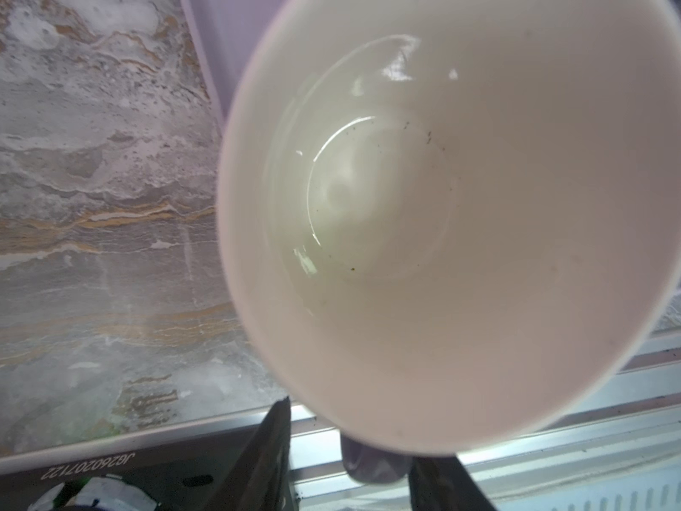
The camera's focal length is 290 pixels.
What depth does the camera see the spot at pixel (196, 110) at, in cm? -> about 12 cm
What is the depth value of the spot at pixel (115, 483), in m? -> about 0.15 m
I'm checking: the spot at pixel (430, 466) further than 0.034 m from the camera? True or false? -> true
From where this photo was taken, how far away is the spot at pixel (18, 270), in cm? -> about 13 cm
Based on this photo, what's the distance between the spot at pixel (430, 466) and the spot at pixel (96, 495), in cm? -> about 17 cm
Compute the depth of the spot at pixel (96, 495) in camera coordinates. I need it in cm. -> about 14 cm
